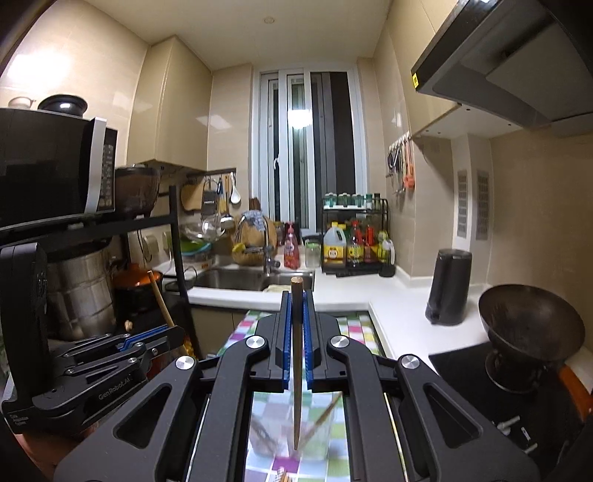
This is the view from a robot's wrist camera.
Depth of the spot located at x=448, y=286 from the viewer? 0.591 meters.
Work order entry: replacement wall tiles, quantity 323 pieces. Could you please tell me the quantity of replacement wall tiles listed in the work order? 323 pieces
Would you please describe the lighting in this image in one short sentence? The scene is lit by indoor lighting, with bright reflections on the wall tiles and window.
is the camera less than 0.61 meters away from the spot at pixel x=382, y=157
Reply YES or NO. NO.
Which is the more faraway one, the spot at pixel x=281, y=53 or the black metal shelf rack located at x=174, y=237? The spot at pixel x=281, y=53.
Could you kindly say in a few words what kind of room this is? A home kitchen
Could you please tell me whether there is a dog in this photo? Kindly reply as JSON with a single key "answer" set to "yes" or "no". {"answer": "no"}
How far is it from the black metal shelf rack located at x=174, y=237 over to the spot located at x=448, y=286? 1.048 meters.
